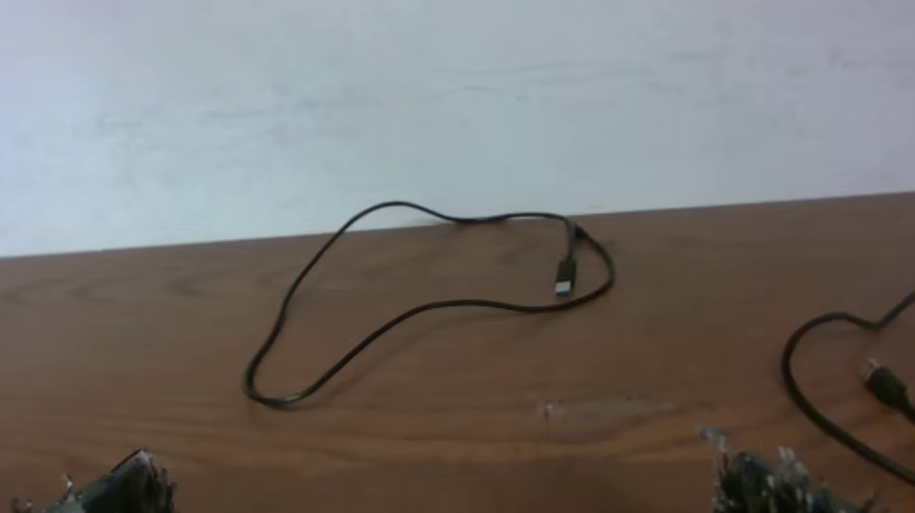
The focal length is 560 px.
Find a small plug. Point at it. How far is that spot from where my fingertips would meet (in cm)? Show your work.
Where the fingertips would meet: pixel (426, 512), depth ≈ 9.5 cm
Small plug: pixel (886, 386), depth ≈ 32.7 cm
Ahead = object depth - fingertip depth = 32.7 - 9.5 = 23.2 cm
Right of the fingertips ≈ 27.1 cm
Down from the fingertips ≈ 1.2 cm
Total distance = sqrt(ahead^2 + right^2 + down^2) = sqrt(23.2^2 + 27.1^2 + 1.2^2) = 35.7 cm
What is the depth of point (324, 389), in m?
0.397
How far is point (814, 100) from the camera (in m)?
0.528
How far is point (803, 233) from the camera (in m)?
0.516
